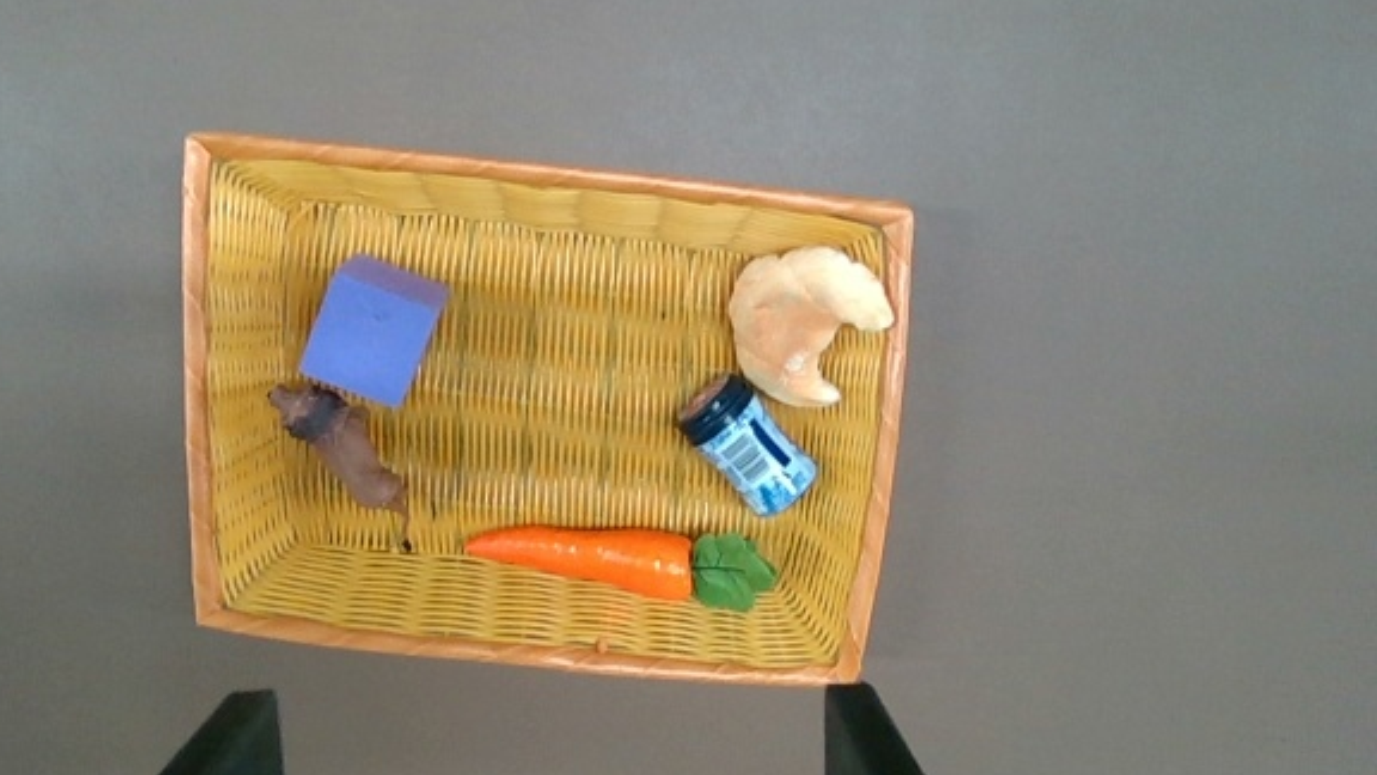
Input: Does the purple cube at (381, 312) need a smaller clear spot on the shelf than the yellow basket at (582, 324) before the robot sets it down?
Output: yes
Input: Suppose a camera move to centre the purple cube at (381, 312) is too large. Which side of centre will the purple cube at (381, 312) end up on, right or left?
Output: right
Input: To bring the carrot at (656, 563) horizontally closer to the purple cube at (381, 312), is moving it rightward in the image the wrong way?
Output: yes
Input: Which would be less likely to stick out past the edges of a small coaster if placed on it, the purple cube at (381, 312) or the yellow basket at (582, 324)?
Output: the purple cube
